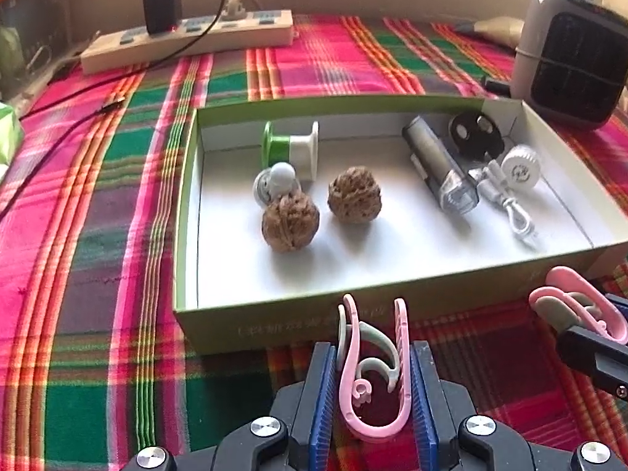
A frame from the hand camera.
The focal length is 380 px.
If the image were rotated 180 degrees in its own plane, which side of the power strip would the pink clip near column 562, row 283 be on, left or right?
left
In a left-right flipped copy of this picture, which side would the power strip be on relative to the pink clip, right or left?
right
